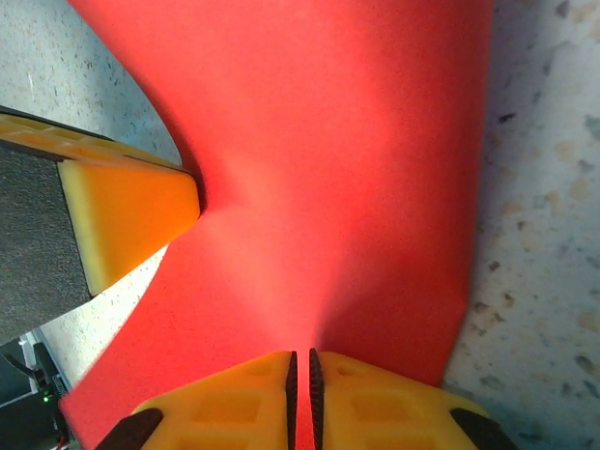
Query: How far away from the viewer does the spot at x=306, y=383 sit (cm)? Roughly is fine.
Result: Approximately 10 cm.
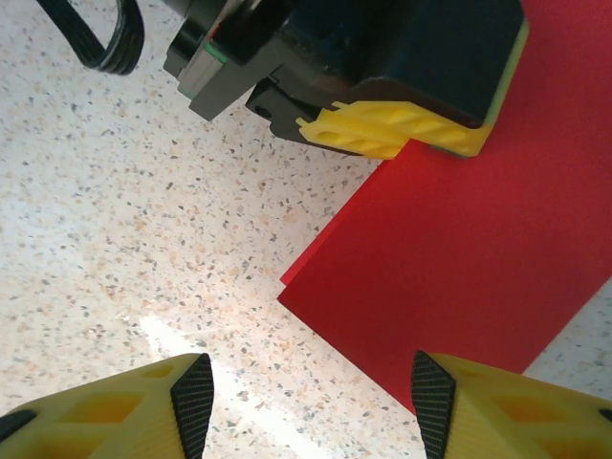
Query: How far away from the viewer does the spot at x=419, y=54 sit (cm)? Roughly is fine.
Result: Approximately 8 cm.
